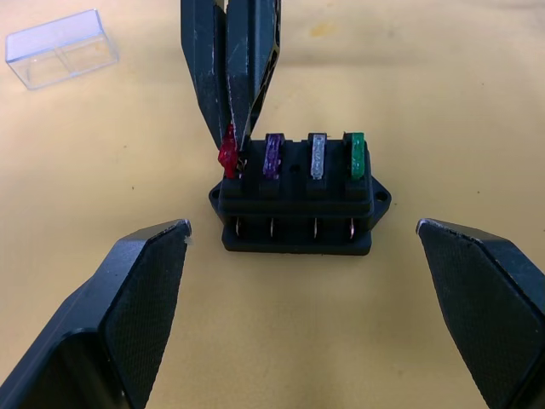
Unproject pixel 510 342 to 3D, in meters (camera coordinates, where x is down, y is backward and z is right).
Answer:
(0.027, -0.065, 0.046)

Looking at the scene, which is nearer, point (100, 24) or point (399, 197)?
point (399, 197)

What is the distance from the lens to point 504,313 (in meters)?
0.07

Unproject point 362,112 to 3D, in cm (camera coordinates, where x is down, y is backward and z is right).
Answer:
(-5.1, -18.7, 5.0)

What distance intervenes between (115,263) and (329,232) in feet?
0.29

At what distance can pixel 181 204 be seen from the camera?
16.3 centimetres

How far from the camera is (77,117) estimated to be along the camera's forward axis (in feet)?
0.67

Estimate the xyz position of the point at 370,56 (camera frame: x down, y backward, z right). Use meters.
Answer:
(-0.093, -0.212, 0.062)

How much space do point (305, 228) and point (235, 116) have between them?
0.05 m

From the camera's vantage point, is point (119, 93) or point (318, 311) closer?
point (318, 311)

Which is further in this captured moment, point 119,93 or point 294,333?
point 119,93

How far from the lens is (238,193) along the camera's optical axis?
0.13m

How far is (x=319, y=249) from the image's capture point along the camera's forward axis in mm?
137

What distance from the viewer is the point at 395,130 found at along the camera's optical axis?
179 millimetres

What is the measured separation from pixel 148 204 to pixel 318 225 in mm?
85

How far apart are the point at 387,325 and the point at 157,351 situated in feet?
0.27

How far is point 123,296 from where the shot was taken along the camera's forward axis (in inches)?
2.47

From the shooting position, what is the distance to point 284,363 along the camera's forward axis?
12.2 cm

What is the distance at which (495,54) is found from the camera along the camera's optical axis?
8.06 inches

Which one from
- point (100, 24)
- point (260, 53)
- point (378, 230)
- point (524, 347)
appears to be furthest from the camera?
point (100, 24)

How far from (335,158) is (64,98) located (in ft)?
0.62

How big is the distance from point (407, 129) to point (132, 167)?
0.488ft

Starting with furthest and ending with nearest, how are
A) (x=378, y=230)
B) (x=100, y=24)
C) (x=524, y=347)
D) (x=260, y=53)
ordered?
(x=100, y=24) > (x=378, y=230) > (x=260, y=53) > (x=524, y=347)
